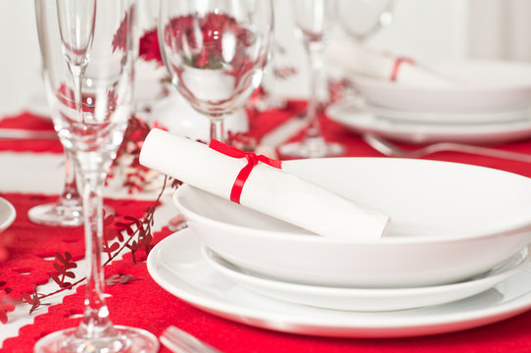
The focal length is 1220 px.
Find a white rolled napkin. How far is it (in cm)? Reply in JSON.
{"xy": [262, 187], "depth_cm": 76.8}
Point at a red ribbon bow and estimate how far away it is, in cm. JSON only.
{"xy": [244, 170], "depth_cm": 77.5}
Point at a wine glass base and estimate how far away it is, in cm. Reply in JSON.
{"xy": [61, 214], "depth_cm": 94.3}
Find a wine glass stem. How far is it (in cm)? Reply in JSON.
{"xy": [94, 259], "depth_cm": 68.5}
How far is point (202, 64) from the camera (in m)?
0.872
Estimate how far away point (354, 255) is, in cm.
66.6
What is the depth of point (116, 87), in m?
0.675
